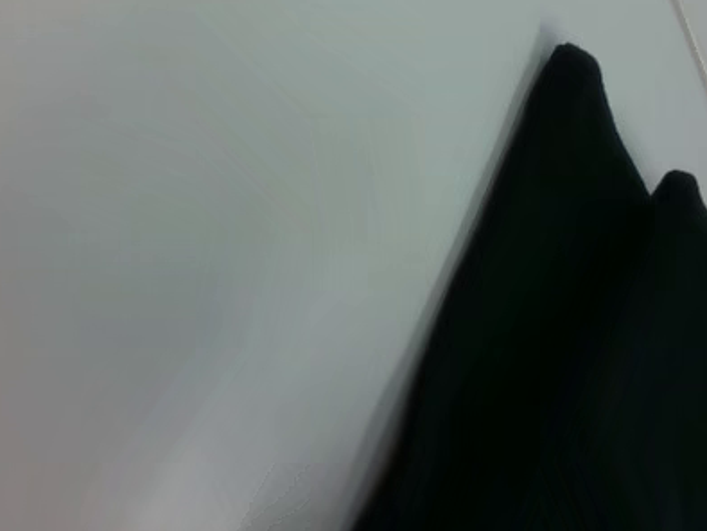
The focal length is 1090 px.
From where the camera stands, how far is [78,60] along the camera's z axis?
155mm

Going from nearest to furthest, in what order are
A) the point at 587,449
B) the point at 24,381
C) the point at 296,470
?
1. the point at 24,381
2. the point at 296,470
3. the point at 587,449

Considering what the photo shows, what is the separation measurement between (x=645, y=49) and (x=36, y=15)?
0.688 feet

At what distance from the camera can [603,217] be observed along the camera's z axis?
10.77 inches

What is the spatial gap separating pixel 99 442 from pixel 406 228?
8.5 cm

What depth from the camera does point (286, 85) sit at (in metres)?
0.192

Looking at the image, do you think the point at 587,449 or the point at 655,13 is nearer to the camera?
the point at 587,449

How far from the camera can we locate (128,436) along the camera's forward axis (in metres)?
0.162

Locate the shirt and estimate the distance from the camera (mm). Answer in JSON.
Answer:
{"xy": [634, 386], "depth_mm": 253}

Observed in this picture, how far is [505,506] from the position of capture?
0.219 m

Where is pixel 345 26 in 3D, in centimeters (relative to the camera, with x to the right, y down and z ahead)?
(-0.1, -4.6, 20.6)

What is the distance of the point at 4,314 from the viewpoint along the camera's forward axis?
0.145m

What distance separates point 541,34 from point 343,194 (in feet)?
0.295

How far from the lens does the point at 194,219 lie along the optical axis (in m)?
0.173

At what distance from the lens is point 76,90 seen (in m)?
0.155

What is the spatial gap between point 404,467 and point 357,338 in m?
0.027

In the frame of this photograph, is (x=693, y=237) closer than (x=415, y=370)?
No

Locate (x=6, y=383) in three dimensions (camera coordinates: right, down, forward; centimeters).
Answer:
(-4.6, 1.6, 14.5)
